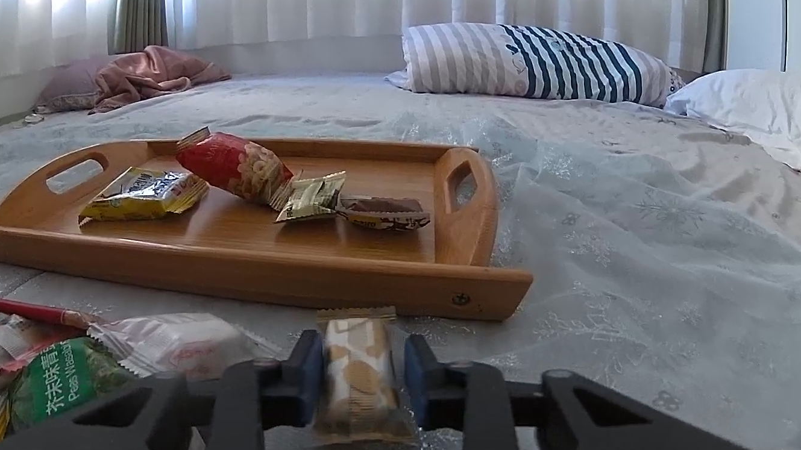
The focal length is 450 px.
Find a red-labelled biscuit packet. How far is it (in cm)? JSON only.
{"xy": [234, 163], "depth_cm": 30.0}
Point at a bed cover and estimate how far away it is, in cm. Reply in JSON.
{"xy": [692, 269], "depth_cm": 21.7}
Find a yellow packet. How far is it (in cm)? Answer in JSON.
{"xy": [140, 193], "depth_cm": 29.6}
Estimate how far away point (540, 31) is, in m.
1.268
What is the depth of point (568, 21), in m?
1.415
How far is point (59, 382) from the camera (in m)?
0.115
